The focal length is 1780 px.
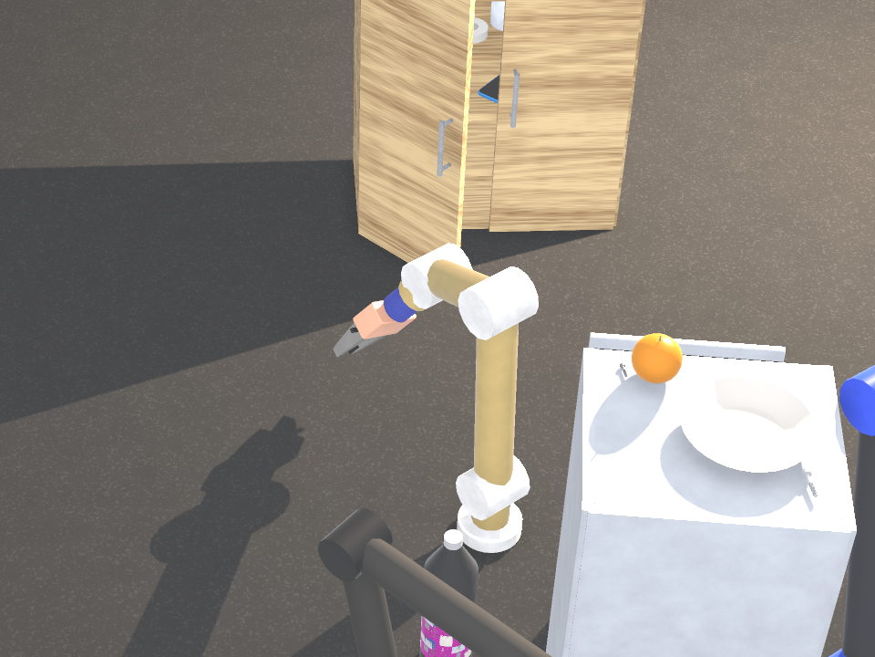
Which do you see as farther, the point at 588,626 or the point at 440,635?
the point at 440,635

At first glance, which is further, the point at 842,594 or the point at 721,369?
the point at 842,594

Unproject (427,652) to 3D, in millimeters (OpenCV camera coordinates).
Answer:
(-16, 539, 2958)

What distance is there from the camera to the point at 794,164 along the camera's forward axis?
413.9cm

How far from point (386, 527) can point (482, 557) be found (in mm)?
886

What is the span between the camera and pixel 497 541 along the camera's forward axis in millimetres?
3182

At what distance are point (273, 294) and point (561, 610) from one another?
1.310 m

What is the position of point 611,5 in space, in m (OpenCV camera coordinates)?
(0.346, -0.642, 3.545)

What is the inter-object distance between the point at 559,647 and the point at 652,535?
0.361 meters

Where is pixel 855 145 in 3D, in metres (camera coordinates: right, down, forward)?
(0.989, -0.432, 4.207)

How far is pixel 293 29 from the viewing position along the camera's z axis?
449.5 cm

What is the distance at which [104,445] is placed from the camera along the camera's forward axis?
132.64 inches

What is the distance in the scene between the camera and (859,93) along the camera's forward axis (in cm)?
437.5

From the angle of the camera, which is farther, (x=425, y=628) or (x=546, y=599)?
(x=546, y=599)

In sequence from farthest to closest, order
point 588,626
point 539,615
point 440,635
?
point 539,615 > point 440,635 > point 588,626

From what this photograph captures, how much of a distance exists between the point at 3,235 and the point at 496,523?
1342 mm

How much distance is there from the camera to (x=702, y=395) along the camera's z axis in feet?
8.099

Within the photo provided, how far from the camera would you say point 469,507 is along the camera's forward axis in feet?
10.386

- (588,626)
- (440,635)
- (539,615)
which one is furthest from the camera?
(539,615)

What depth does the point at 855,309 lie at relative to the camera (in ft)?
12.315

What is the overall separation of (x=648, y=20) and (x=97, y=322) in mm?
1754

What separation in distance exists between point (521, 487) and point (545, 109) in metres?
0.919

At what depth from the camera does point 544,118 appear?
12.178ft
